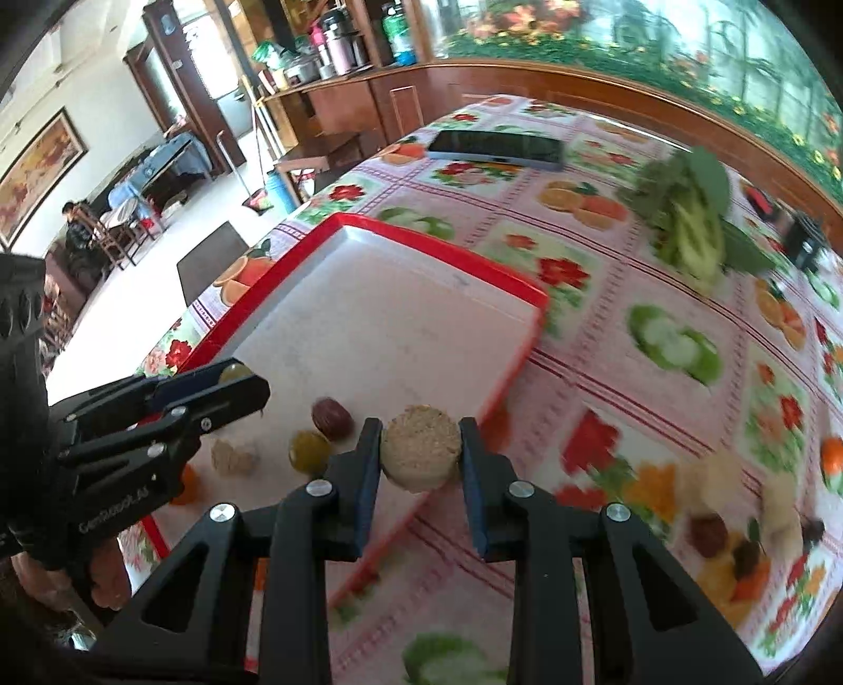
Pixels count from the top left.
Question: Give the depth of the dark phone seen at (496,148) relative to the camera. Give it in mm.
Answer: roughly 320 mm

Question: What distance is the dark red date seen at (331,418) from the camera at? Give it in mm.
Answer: roughly 177 mm

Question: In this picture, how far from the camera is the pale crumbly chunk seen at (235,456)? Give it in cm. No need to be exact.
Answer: roughly 17 cm

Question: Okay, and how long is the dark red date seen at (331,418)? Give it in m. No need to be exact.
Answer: roughly 0.03 m

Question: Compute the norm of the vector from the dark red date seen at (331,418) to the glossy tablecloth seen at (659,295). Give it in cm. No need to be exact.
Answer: roughly 25 cm

